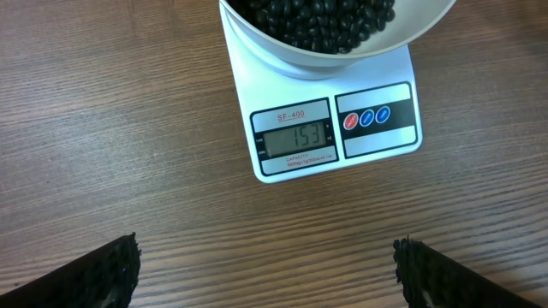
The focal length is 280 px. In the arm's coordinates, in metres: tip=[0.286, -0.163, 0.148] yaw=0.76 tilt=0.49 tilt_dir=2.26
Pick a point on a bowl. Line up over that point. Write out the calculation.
Bowl: at (419, 13)
Spot straight below the gripper: (266, 196)
Gap right in the picture ≈ 0.097 m
Gap up in the picture ≈ 0.130 m
Picture right, in the arm's axes = (cos(yaw), sin(yaw)) = (cos(0.76), sin(0.76)) = (0.725, 0.689)
Picture up, in the arm's axes = (-sin(yaw), cos(yaw)) = (-0.689, 0.725)
Move = gap right · picture right + gap up · picture up = 0.097 · (0.725, 0.689) + 0.130 · (-0.689, 0.725) = (-0.019, 0.161) m
New position = tip + move = (0.286, -0.163) + (-0.019, 0.161) = (0.267, -0.002) m
Distance to move = √((-0.019)² + 0.161²) = 0.162 m
Lined up before the move (within 0.02 m)? 0.162 ≥ 0.02, so no
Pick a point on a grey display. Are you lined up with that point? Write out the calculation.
Grey display: at (303, 137)
Spot straight below the gripper: (266, 196)
Gap right in the picture ≈ 0.030 m
Gap up in the picture ≈ 0.052 m
Picture right, in the arm's axes = (cos(yaw), sin(yaw)) = (cos(0.76), sin(0.76)) = (0.725, 0.689)
Picture up, in the arm's axes = (-sin(yaw), cos(yaw)) = (-0.689, 0.725)
Move = gap right · picture right + gap up · picture up = 0.030 · (0.725, 0.689) + 0.052 · (-0.689, 0.725) = (-0.014, 0.058) m
New position = tip + move = (0.286, -0.163) + (-0.014, 0.058) = (0.272, -0.105) m
Distance to move = √((-0.014)² + 0.058²) = 0.060 m
Lined up (within 0.02 m)? 0.060 ≥ 0.02, so no
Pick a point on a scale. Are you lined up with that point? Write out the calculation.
Scale: at (336, 122)
Spot straight below the gripper: (266, 196)
Gap right in the picture ≈ 0.058 m
Gap up in the picture ≈ 0.065 m
Picture right, in the arm's axes = (cos(yaw), sin(yaw)) = (cos(0.76), sin(0.76)) = (0.725, 0.689)
Picture up, in the arm's axes = (-sin(yaw), cos(yaw)) = (-0.689, 0.725)
Move = gap right · picture right + gap up · picture up = 0.058 · (0.725, 0.689) + 0.065 · (-0.689, 0.725) = (-0.003, 0.087) m
New position = tip + move = (0.286, -0.163) + (-0.003, 0.087) = (0.283, -0.076) m
Distance to move = √((-0.003)² + 0.087²) = 0.087 m
Lined up (within 0.02 m)? 0.087 ≥ 0.02, so no
